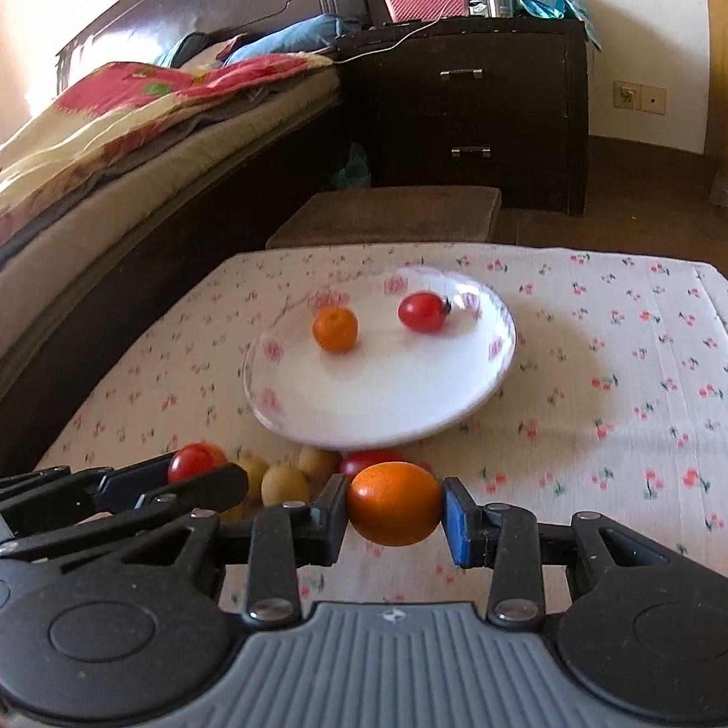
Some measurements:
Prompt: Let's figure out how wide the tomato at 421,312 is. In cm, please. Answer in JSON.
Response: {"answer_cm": 3.5}

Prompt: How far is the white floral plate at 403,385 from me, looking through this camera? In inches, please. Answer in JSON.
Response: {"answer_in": 11.0}

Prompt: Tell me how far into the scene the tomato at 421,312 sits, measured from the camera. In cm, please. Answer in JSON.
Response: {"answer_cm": 29.8}

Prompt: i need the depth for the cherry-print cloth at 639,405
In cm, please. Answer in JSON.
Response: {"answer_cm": 23.5}

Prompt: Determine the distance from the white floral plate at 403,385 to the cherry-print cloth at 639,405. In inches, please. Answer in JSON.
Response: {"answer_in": 6.3}

